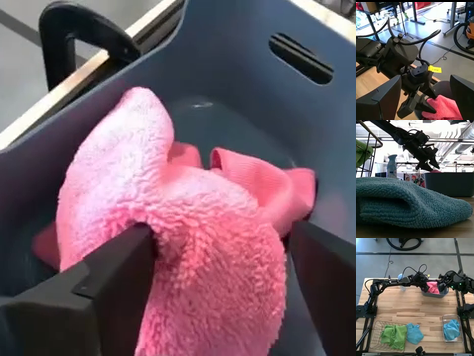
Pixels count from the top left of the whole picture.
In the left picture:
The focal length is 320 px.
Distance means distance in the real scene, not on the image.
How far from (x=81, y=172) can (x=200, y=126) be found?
175mm

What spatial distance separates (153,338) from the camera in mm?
103

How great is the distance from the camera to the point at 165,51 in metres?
0.252

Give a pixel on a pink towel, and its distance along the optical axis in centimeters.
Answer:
(196, 238), 10.1 centimeters

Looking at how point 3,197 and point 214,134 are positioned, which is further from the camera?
point 214,134

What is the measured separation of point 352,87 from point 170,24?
0.730 ft

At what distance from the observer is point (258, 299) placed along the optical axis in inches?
4.20

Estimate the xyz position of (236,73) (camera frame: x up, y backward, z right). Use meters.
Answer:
(0.090, -0.274, 0.051)

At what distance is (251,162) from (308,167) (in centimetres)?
7.2

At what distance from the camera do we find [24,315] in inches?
1.50

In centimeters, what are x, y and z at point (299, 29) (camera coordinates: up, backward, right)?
(10.9, -22.9, 8.9)

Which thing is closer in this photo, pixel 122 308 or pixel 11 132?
pixel 122 308

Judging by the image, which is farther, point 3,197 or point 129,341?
point 3,197

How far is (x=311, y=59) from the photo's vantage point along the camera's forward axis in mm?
245

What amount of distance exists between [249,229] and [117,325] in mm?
56

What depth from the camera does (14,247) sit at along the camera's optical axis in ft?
0.686

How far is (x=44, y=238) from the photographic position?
21.4 centimetres

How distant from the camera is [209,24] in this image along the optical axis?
0.254 meters
